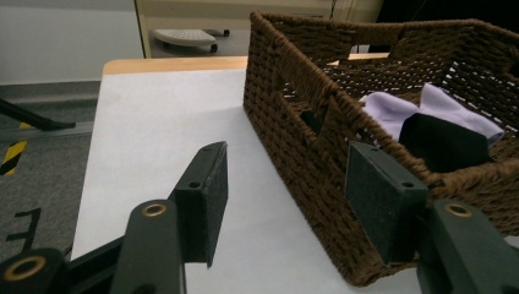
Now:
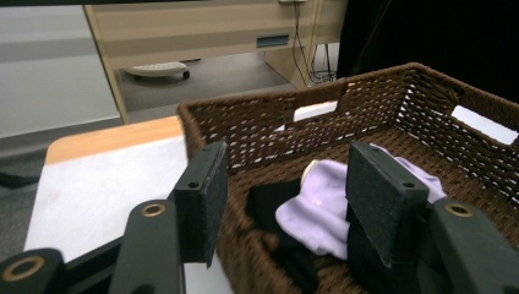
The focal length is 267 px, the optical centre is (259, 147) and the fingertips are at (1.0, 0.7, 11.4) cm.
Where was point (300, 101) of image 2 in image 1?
[359, 36]
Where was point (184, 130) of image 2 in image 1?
[255, 35]
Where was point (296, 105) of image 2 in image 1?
[355, 41]
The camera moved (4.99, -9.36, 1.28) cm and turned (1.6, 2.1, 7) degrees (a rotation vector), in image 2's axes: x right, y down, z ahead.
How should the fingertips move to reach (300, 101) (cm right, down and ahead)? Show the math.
Match in image 1: (359, 36)
Lens distortion: small
Corrected for the turn = (359, 36) rotated by (-1.6, -2.1, -7) degrees = (334, 35)
Shift in y = 35 − 101 = -66 px
Pixels from centre = 35 − 147 = -112 px
Depth = (focal length × move down − pixels from centre × move ahead) / shift = (267 × (-9.36) − (-112) × 1.28) / (-66) = (-2499.12 − (-143.36)) / (-66) = -2355.76 / (-66) = 35.7 cm
Right of the camera = (x − centre x) × depth / focal length = (300 − 259) × 35.7 / 267 = 5.5 cm
Down from the camera = (y − centre y) × depth / focal length = (101 − 147) × 35.7 / 267 = -6.2 cm
Offset = (right, down, depth) − fingertips = (5.5, -6.2, 35.7) − (1.0, 0.7, 11.4) = (4.5, -6.9, 24.3) cm
Between the fingers? no
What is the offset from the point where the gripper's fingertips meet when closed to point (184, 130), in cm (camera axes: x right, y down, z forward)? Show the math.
Match in image 1: (255, 35)
Lens distortion: small
Corrected for the turn = (255, 35) rotated by (-1.6, -2.1, -7) degrees = (232, 45)
Shift in y = 45 − 130 = -85 px
Pixels from centre = 45 − 147 = -102 px
Depth = (focal length × move down − pixels from centre × move ahead) / shift = (267 × (-9.36) − (-102) × 1.28) / (-85) = (-2499.12 − (-130.56)) / (-85) = -2368.56 / (-85) = 27.9 cm
Right of the camera = (x − centre x) × depth / focal length = (184 − 259) × 27.9 / 267 = -7.8 cm
Down from the camera = (y − centre y) × depth / focal length = (130 − 147) × 27.9 / 267 = -1.8 cm
Offset = (right, down, depth) − fingertips = (-7.8, -1.8, 27.9) − (1.0, 0.7, 11.4) = (-8.8, -2.5, 16.5) cm
Between the fingers? no
